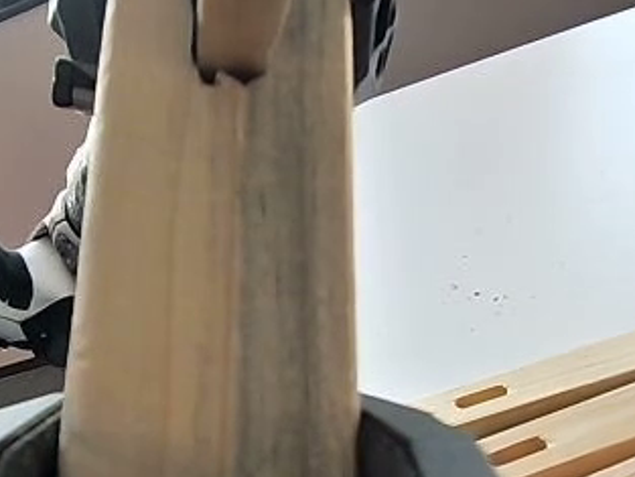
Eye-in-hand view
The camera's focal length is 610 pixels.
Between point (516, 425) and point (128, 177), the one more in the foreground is point (128, 177).
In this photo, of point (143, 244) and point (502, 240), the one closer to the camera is point (143, 244).
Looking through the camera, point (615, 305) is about four hundred twenty-four millimetres away.
